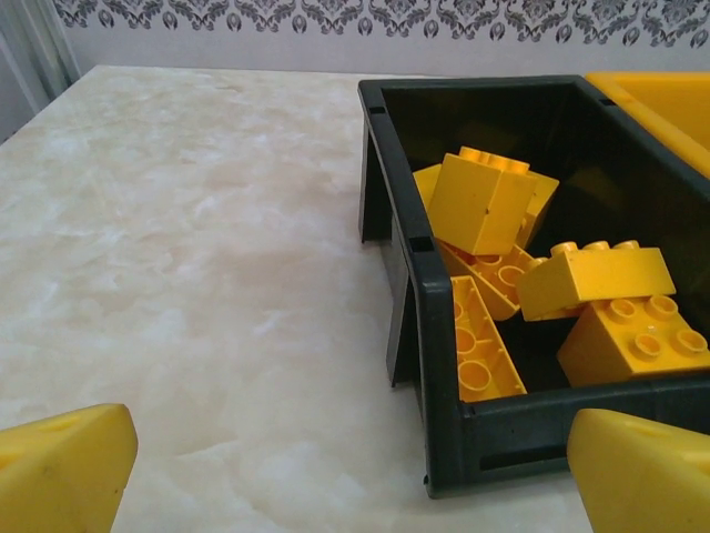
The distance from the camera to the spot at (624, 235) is 19 centimetres.
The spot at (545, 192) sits 23 centimetres from the camera.
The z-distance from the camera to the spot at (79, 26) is 41 centimetres.
